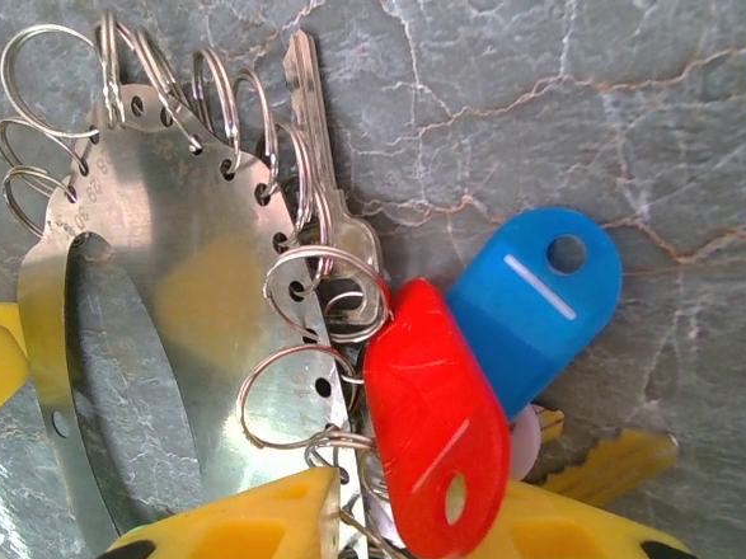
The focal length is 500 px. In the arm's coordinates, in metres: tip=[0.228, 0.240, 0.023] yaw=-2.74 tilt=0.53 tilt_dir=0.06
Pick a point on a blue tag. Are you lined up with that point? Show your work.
Blue tag: pixel (525, 314)
Going straight down, the gripper lands at: (401, 484)
Offset right in the image: about 0.021 m
Offset up in the image: about 0.038 m
Image right, in the arm's axes = (cos(yaw), sin(yaw)) = (cos(-2.74), sin(-2.74)) = (-0.920, -0.391)
Image up, in the arm's axes = (-sin(yaw), cos(yaw)) = (0.391, -0.920)
Move = offset right * image right + offset up * image up = 0.021 * (-0.920, -0.391) + 0.038 * (0.391, -0.920) = (-0.004, -0.043) m
Goal = tip + move = (0.228, 0.240) + (-0.004, -0.043) = (0.224, 0.197) m
Distance to move = sqrt((-0.004)^2 + (-0.043)^2) = 0.043 m
Lined up (within 0.02 m)? 0.043 >= 0.02, so no
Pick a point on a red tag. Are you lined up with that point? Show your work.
Red tag: pixel (437, 416)
Going straight down, the gripper lands at: (401, 484)
Offset right in the image: about 0.014 m
Offset up in the image: about 0.027 m
Image right, in the arm's axes = (cos(yaw), sin(yaw)) = (cos(-2.74), sin(-2.74)) = (-0.920, -0.391)
Image up, in the arm's axes = (-sin(yaw), cos(yaw)) = (0.391, -0.920)
Move = offset right * image right + offset up * image up = 0.014 * (-0.920, -0.391) + 0.027 * (0.391, -0.920) = (-0.002, -0.030) m
Goal = tip + move = (0.228, 0.240) + (-0.002, -0.030) = (0.226, 0.210) m
Distance to move = sqrt((-0.002)^2 + (-0.030)^2) = 0.030 m
Lined up (within 0.02 m)? 0.030 >= 0.02, so no
